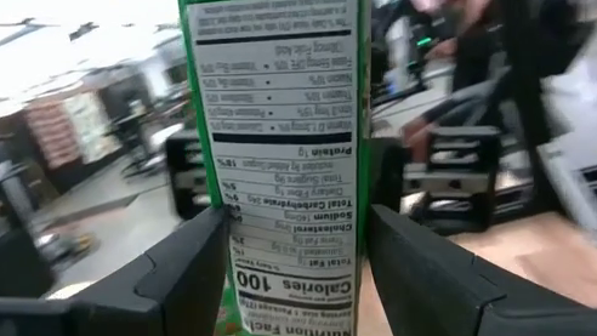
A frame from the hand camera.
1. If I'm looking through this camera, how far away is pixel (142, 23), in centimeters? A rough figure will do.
That's 507 cm.
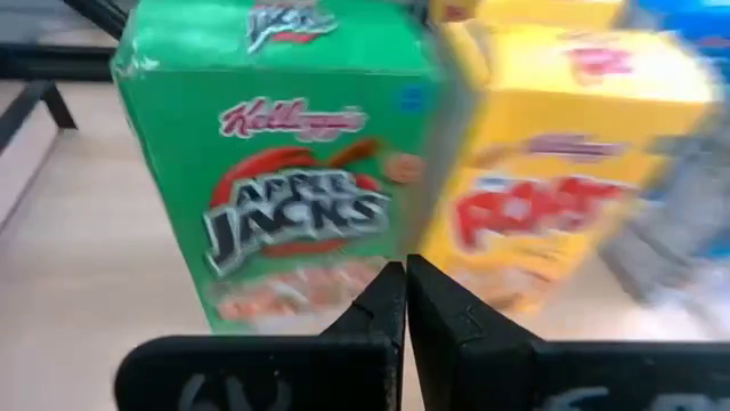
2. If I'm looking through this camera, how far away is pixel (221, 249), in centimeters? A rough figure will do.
That's 12 cm.
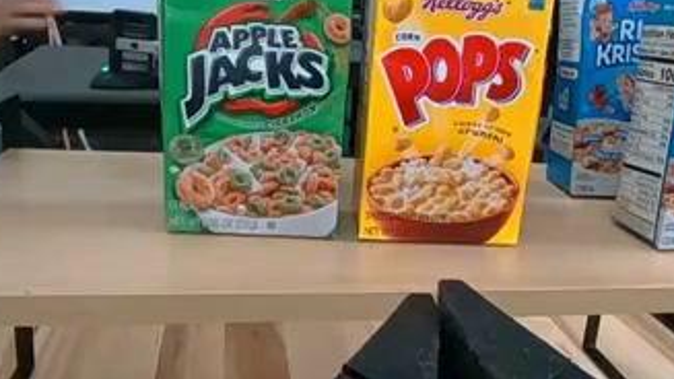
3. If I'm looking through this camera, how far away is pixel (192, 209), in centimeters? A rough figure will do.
That's 28 cm.
